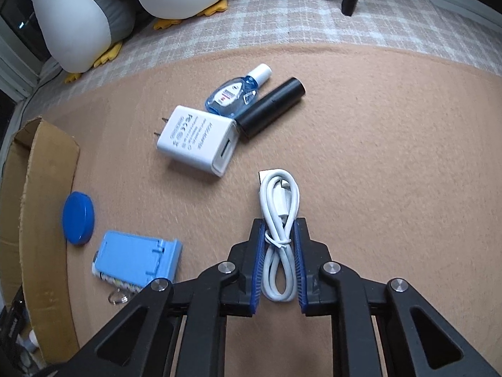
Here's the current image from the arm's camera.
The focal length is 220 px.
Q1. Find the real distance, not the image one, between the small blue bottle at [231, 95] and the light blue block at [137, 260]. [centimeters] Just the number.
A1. 13.1

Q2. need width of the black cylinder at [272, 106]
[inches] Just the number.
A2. 0.7

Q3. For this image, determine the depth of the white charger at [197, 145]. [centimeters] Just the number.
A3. 12.7

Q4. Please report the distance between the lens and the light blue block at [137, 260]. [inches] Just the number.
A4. 4.6

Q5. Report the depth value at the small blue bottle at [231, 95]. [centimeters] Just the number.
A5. 14.3

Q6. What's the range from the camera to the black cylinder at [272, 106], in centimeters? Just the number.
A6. 14.1

